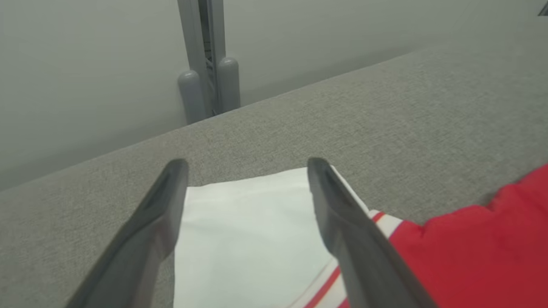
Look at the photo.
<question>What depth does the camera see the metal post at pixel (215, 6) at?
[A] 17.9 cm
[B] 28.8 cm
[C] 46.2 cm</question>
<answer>[C]</answer>
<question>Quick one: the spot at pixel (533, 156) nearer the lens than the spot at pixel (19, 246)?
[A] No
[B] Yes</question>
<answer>[A]</answer>
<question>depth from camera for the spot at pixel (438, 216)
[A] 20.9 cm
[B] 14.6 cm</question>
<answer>[A]</answer>
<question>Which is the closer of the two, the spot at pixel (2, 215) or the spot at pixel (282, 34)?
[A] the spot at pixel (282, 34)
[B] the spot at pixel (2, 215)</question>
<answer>[B]</answer>
